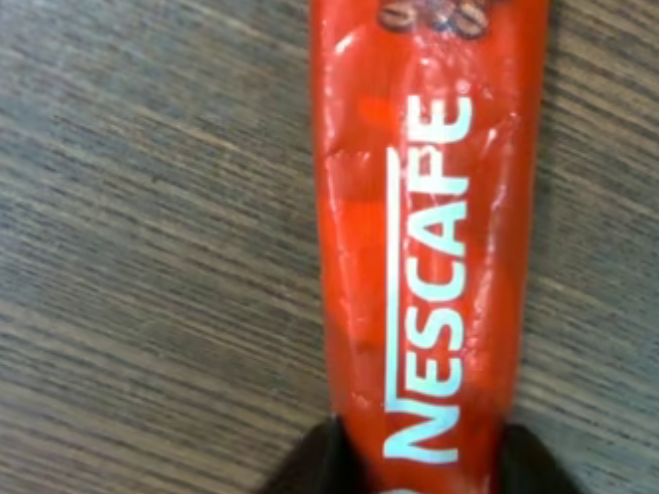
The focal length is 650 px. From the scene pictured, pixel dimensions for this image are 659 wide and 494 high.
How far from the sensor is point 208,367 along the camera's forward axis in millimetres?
97

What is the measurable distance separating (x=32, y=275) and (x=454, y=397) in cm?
6.0

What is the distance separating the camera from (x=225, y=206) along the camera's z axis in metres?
0.09

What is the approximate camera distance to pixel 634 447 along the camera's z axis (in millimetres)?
95

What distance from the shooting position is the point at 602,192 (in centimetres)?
8.4

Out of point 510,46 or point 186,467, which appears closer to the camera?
point 510,46

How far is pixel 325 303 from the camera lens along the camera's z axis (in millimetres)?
84

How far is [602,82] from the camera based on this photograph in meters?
0.08

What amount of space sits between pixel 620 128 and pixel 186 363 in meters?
0.07

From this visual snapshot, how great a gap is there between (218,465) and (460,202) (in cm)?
5.7

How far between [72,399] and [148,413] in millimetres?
11

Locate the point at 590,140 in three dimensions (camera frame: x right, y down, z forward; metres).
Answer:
(0.035, -0.014, 0.083)

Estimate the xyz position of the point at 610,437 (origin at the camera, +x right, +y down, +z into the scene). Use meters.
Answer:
(0.043, 0.029, 0.095)

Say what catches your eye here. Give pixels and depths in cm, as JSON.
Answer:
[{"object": "red coffee stick", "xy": [425, 200], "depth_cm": 7.4}]

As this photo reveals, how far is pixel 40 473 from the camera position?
0.344ft

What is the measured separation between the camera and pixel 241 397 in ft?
0.32

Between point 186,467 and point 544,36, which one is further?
point 186,467
